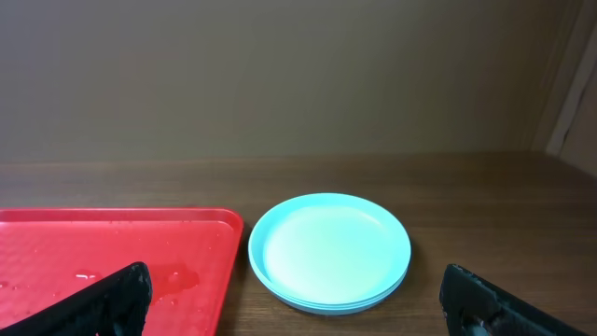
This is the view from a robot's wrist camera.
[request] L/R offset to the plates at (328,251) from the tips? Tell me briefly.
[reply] Measured sideways from the fingers, the position of the plates at (328,251) is 3.8 cm right.
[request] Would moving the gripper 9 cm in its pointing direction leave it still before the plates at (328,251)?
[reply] yes
